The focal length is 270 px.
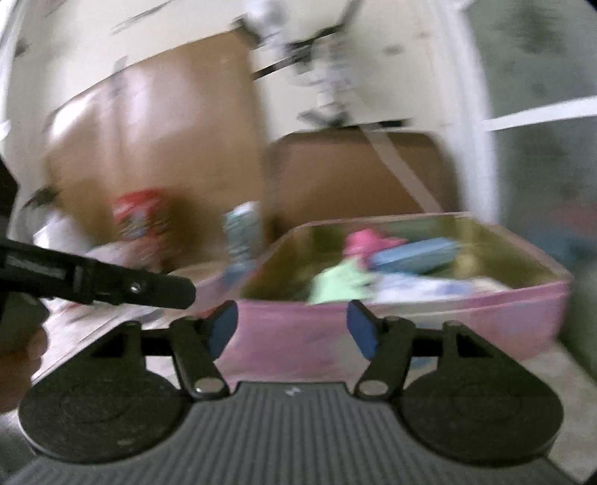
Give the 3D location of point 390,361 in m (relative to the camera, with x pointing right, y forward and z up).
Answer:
(0.027, 0.066, -0.033)

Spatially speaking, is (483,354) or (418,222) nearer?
(483,354)

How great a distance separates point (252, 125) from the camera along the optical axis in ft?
1.79

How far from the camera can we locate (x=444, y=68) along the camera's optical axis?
441 mm

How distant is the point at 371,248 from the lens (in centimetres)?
40.1

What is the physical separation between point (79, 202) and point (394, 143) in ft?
2.83

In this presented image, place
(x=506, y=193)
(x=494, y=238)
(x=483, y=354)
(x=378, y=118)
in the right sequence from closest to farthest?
(x=483, y=354)
(x=494, y=238)
(x=506, y=193)
(x=378, y=118)

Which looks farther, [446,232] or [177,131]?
[177,131]

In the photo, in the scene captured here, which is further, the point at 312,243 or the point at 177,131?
the point at 177,131

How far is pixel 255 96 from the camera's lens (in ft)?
1.75

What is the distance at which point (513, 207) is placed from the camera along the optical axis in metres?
0.38

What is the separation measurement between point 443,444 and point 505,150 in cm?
53.2

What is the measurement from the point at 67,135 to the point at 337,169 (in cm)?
81.2

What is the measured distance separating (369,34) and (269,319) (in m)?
0.62

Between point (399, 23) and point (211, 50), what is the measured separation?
444 mm

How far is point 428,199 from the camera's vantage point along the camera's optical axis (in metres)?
0.48

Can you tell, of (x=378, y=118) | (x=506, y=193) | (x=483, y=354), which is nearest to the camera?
(x=483, y=354)

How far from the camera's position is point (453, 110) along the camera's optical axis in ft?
1.51

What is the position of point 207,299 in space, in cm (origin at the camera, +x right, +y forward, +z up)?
(-10.3, 32.0, -7.2)

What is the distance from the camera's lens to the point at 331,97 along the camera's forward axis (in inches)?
19.24

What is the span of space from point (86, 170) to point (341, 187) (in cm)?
71.1

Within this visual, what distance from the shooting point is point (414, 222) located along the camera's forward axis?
1.448 ft

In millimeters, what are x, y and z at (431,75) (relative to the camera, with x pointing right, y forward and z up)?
(311, 480, 366)
